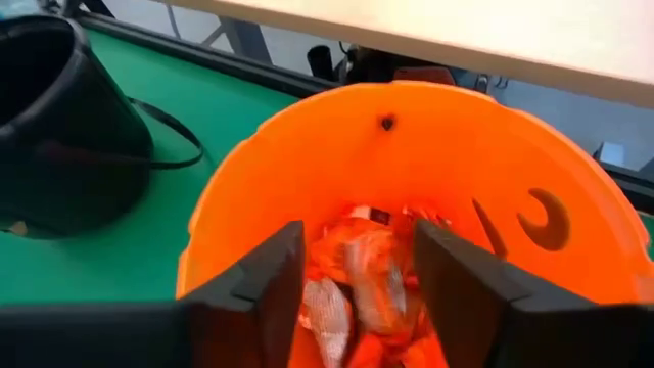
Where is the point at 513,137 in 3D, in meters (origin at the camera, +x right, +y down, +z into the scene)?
(0.090, -0.022, 0.158)

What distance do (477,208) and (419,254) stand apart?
0.396ft

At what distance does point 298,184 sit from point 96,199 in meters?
0.19

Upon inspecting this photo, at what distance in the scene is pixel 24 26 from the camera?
0.29 metres

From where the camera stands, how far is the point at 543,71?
32.1 cm

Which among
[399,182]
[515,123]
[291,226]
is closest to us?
[291,226]

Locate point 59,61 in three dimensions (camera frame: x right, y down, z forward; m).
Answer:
(-0.252, -0.114, 0.312)

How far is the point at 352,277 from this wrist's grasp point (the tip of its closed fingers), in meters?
0.11

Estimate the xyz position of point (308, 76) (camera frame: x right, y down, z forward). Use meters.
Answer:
(-0.019, -0.117, 0.366)

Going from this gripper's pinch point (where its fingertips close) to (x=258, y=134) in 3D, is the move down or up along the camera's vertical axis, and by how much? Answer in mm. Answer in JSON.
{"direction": "up", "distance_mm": 43}

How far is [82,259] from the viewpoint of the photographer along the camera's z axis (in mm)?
303

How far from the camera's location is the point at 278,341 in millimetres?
75

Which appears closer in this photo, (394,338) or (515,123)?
(515,123)

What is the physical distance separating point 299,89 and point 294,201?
0.18m

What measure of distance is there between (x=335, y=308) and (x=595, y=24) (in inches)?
14.71

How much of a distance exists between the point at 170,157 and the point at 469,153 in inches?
11.63

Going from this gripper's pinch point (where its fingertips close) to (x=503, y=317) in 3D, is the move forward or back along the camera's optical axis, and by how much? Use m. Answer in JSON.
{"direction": "back", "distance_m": 0.048}

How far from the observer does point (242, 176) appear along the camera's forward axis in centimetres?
17.2

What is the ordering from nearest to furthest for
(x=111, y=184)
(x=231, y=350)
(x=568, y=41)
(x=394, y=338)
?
(x=231, y=350) < (x=394, y=338) < (x=111, y=184) < (x=568, y=41)

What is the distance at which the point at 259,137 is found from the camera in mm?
172

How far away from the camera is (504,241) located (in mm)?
191

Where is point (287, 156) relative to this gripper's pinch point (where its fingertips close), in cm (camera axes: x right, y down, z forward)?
(-3.3, -3.3, 8.3)

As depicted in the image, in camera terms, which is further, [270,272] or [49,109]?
[49,109]

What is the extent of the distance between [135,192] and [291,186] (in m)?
0.19

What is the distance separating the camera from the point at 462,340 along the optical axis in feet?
0.25

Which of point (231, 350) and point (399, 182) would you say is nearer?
point (231, 350)

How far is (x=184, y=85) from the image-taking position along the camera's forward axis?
0.41 meters
